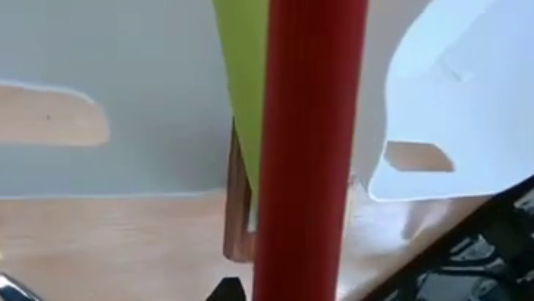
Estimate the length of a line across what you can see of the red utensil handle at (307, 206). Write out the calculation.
Real span ≈ 1.0 cm
Edges: (259, 202), (343, 209)
Span in the image = √((343 − 259)² + (209 − 202)²) = 84 px
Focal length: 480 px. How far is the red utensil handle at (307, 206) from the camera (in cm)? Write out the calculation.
Depth = focal length × real span ÷ span in the image = 480 × 1.0 ÷ 84 = 5.7 cm
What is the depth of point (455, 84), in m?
0.247
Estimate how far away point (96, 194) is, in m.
0.233
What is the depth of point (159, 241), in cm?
30.1
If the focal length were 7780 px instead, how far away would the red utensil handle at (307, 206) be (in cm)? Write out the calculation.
Depth = focal length × real span ÷ span in the image = 7780 × 1.0 ÷ 84 = 92.6 cm
